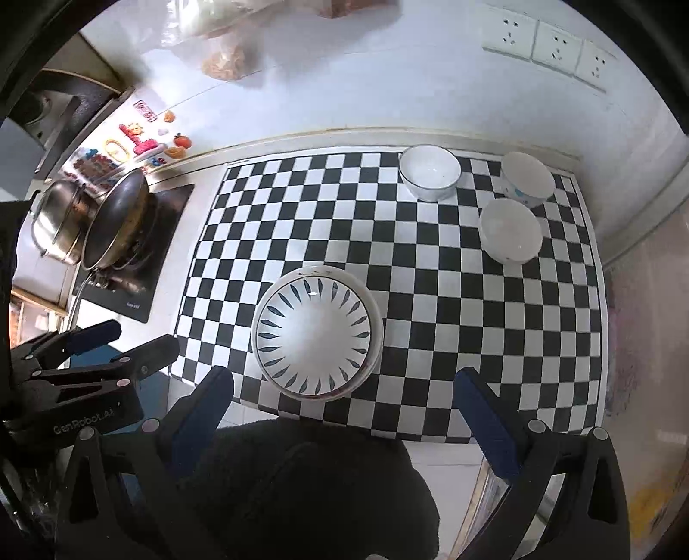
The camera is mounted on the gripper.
<question>Does the spot at pixel (337, 87) sit beyond the 80 centimetres mark from the camera?
A: No B: Yes</question>
<answer>A</answer>
<question>Which is nearest the camera out of the spot at pixel (563, 223) and the spot at pixel (192, 425)?
A: the spot at pixel (192, 425) B: the spot at pixel (563, 223)</question>
<answer>A</answer>
<question>Ranking the spot at pixel (318, 265) and the spot at pixel (180, 444) by distance from the camera, which comes out farther?
A: the spot at pixel (180, 444) B: the spot at pixel (318, 265)</question>
<answer>B</answer>
<question>which is deeper the spot at pixel (254, 185) or the spot at pixel (503, 128)
A: the spot at pixel (503, 128) B: the spot at pixel (254, 185)</question>
<answer>B</answer>
